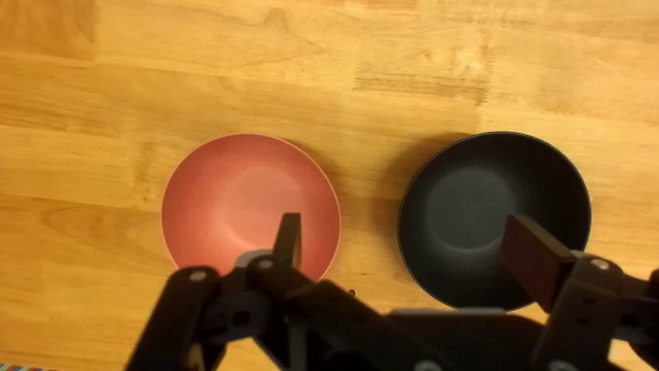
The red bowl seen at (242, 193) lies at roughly 0.412 meters from the camera.
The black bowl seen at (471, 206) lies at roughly 0.402 meters from the camera.
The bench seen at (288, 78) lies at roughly 0.386 meters from the camera.
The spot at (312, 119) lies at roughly 0.393 meters from the camera.
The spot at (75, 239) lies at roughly 0.432 meters from the camera.
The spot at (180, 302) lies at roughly 0.096 meters from the camera.
